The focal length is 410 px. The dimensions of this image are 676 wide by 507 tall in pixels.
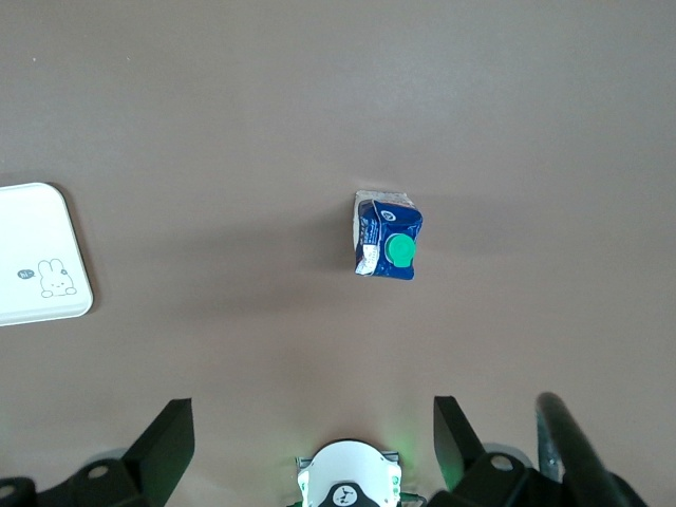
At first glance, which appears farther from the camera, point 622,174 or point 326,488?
point 326,488

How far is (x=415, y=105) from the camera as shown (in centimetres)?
58.5

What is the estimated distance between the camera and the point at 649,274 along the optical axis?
0.641 meters

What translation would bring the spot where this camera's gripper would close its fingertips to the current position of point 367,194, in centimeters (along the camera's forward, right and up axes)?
(42.8, 4.9, 14.7)

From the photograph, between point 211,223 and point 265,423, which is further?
point 265,423

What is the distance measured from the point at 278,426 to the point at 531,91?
679 millimetres

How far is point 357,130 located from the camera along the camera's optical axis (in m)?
0.597

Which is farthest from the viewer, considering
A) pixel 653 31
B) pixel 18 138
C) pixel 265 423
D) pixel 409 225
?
pixel 265 423

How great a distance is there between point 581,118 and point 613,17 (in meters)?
0.133

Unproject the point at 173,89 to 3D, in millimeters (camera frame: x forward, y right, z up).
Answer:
(587, -241, 240)

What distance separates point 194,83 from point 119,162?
0.166 m

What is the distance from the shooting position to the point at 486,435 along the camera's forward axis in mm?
724

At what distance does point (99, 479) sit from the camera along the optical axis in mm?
100

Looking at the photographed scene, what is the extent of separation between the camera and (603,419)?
2.332ft

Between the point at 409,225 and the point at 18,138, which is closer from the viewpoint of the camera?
the point at 409,225

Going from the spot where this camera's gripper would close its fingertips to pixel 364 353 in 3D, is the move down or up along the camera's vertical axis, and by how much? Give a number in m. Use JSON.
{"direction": "down", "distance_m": 0.105}

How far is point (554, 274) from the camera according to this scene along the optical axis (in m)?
0.645

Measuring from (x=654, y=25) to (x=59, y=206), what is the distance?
0.897 meters

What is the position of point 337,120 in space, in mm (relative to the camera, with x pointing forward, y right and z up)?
(594, -4, 195)

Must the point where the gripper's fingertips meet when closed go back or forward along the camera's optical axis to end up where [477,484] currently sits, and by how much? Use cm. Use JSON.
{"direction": "back", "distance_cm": 6.7}

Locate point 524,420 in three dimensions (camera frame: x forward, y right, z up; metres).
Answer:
(0.715, 0.325, -0.292)

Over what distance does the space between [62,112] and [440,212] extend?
0.583m

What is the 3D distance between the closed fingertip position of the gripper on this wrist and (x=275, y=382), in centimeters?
57.5

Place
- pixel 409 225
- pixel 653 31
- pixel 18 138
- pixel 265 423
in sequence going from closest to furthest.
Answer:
pixel 409 225 → pixel 653 31 → pixel 18 138 → pixel 265 423

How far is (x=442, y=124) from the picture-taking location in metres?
0.591

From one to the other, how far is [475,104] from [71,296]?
2.303 ft

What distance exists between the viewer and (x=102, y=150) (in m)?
0.611
